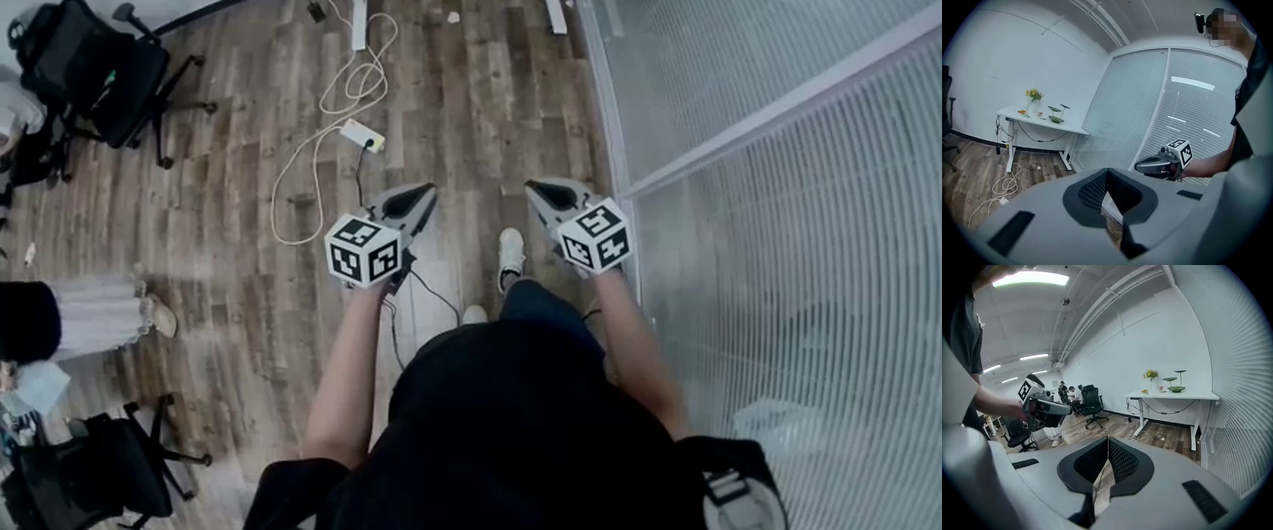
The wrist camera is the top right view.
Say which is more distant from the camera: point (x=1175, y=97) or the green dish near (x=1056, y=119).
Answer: the green dish near (x=1056, y=119)
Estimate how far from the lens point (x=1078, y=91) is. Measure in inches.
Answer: 49.5 in
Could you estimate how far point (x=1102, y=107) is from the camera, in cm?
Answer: 119.8 cm
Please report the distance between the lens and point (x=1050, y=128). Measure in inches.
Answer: 48.4 in
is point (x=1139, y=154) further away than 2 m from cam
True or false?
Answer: false
